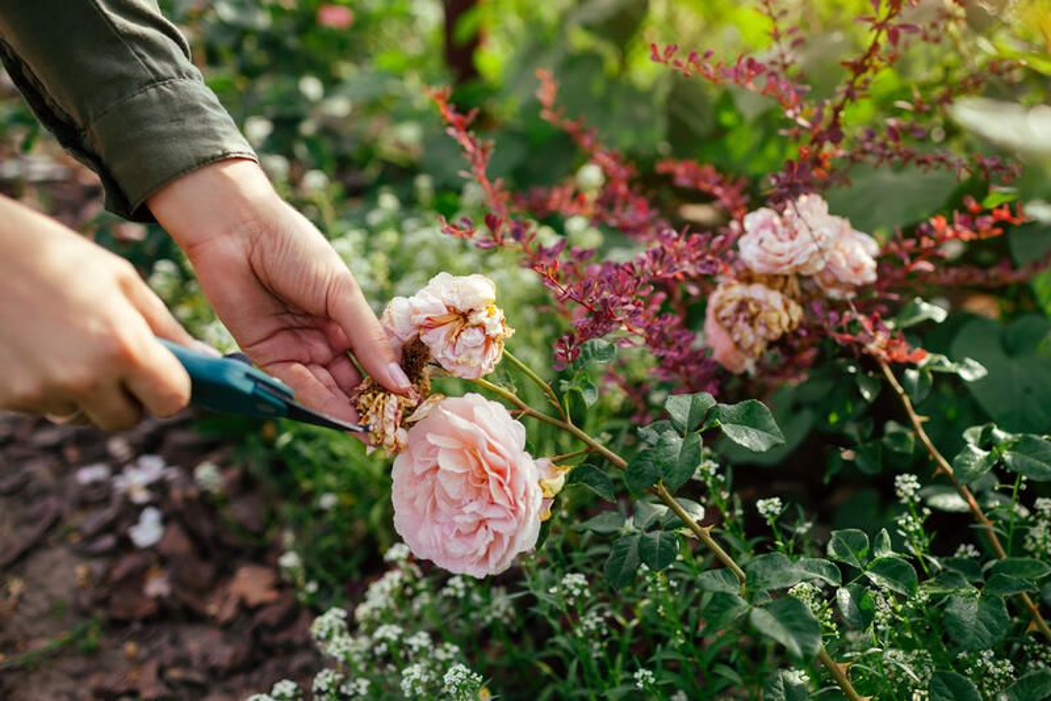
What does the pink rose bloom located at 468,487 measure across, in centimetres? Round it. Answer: approx. 9 centimetres
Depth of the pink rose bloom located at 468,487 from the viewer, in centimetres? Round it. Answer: approx. 62 centimetres
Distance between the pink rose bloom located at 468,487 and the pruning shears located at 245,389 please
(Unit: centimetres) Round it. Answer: approx. 11 centimetres
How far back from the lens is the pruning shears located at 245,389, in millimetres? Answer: approx. 602 millimetres
